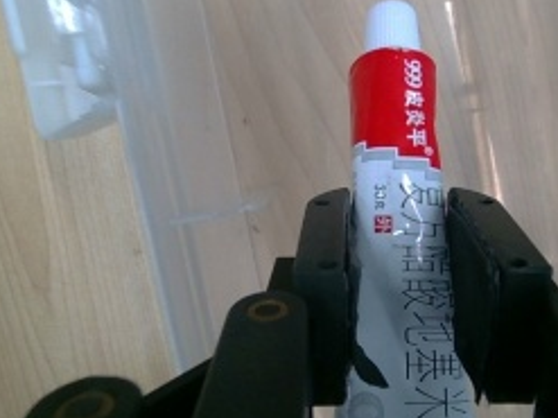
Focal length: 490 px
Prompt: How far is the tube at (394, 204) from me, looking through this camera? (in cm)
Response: 9.4 centimeters

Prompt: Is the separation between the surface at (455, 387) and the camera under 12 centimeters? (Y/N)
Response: Y

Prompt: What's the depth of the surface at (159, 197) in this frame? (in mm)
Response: 204 millimeters

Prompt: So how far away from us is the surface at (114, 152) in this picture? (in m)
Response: 0.203 meters

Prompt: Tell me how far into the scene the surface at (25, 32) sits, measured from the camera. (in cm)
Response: 14.6 centimeters

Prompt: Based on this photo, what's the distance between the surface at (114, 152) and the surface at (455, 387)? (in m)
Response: 0.160 meters

